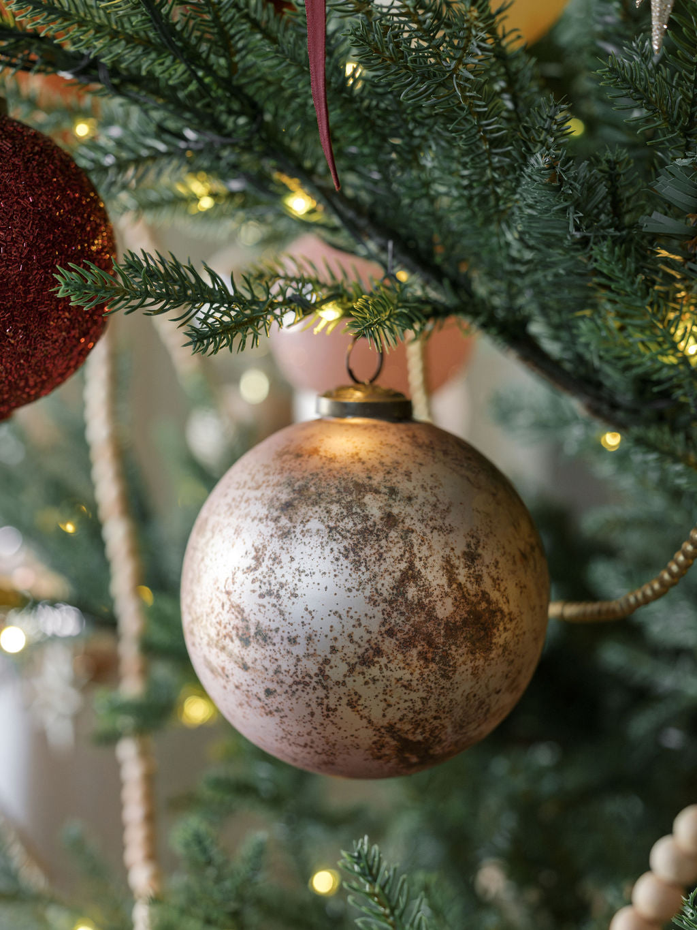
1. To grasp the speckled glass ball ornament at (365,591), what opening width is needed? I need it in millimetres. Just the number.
81
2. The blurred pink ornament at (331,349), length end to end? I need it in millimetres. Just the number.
70
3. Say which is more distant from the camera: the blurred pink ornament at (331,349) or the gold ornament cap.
blurred pink ornament
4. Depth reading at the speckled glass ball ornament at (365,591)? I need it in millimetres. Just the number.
234
